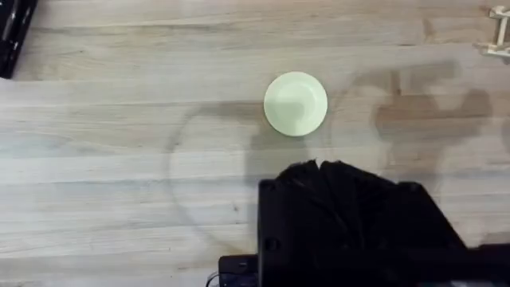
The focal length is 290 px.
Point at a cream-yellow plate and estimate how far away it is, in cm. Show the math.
Pixel: (296, 98)
Edges: (264, 104), (327, 104)
Size in pixels = 327 - 264 = 63 px
Physical size: about 11.4 cm
Distance = focal length * physical size / size in pixels = 290 * 11.4 / 63 = 52.5 cm
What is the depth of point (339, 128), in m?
0.538
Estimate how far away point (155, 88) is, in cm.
52.5
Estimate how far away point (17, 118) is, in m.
0.523
